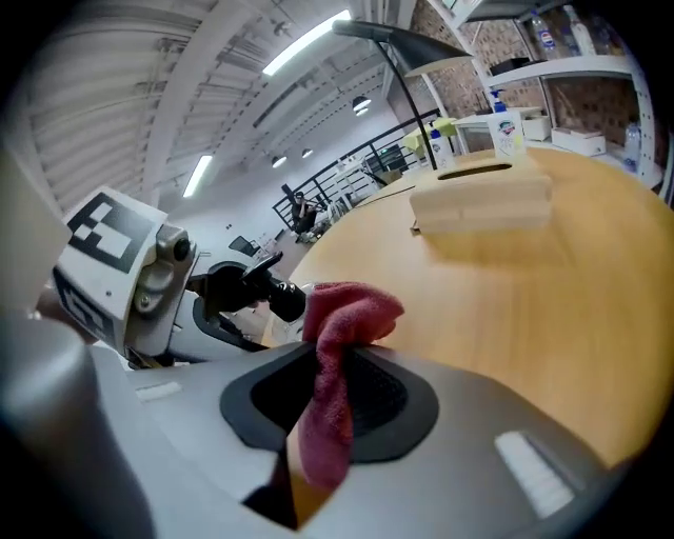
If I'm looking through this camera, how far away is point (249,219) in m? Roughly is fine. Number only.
4.2

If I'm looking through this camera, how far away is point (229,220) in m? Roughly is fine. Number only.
3.8

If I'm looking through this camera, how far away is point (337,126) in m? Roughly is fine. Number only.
3.5

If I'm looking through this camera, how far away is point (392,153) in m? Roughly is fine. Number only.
2.8

